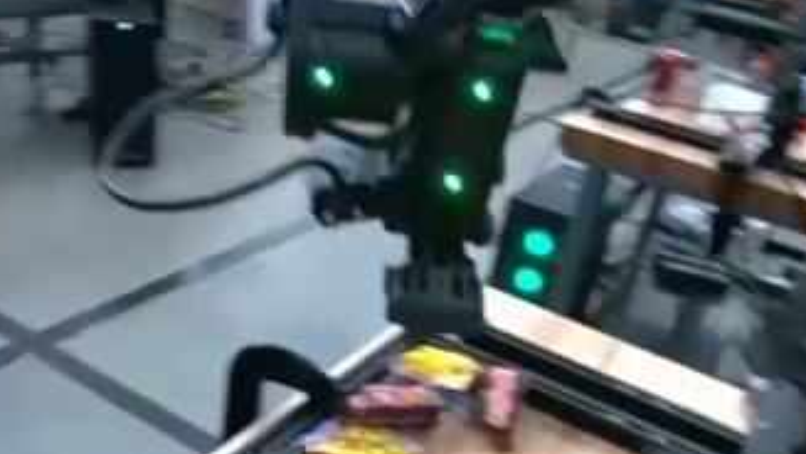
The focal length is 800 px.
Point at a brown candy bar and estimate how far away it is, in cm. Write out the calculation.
Location: (395, 405)
Opposite edges: (343, 407), (442, 407)
Apparent size = 442 - 343 = 99 px
Real size ≈ 8.1 cm
Depth = focal length · real size / apparent size = 800 · 8.1 / 99 = 65.5 cm
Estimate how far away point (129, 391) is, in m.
2.082
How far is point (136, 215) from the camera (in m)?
2.995
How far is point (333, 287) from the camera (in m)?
2.774
